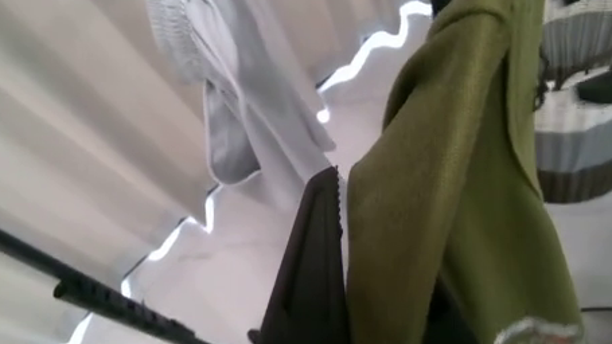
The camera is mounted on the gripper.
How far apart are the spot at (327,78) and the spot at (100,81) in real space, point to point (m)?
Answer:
~0.838 m
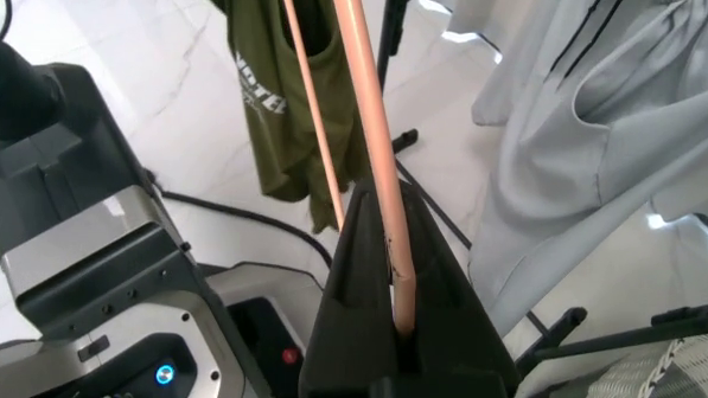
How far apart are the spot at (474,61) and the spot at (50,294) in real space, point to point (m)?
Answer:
~1.502 m
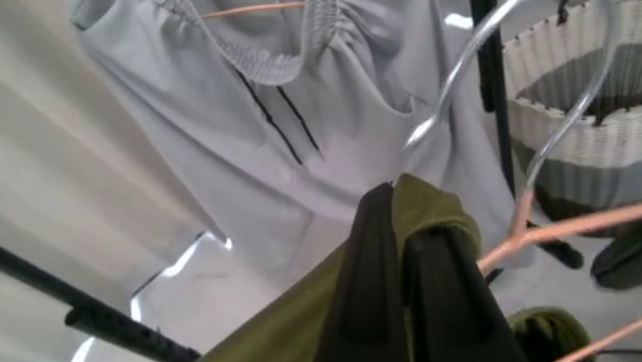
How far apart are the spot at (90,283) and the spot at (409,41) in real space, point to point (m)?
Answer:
~1.301 m
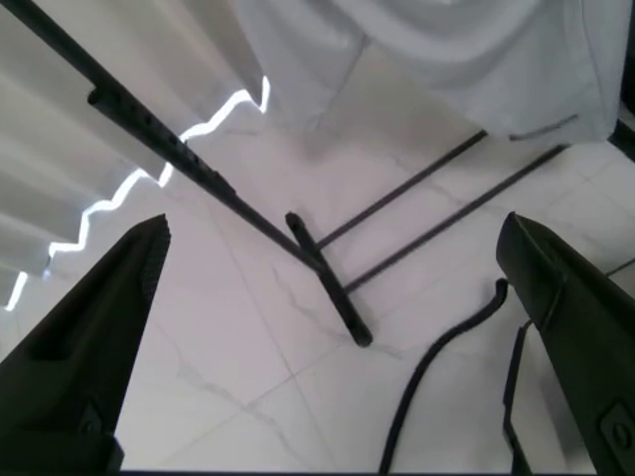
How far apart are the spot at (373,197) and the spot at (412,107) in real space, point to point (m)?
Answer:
~0.283 m
